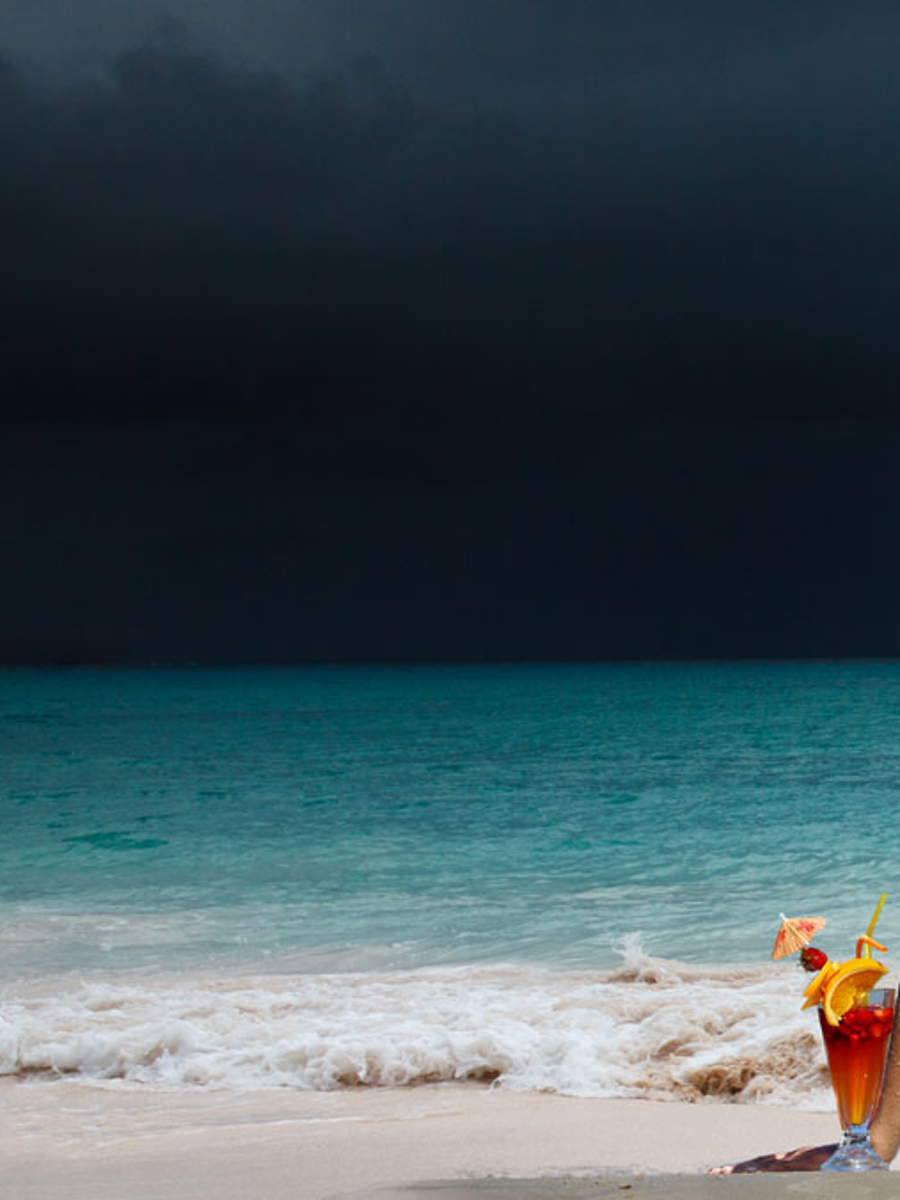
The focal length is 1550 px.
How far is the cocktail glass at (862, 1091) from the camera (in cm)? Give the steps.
Edge pixels: (865, 994), (864, 1171)
Physical span ≈ 25.6 cm
Span in pixels = √((865 − 864)² + (1171 − 994)²) = 177 px
Distance = focal length × physical span ÷ span in pixels = 1550 × 25.6 ÷ 177 = 224.2 cm
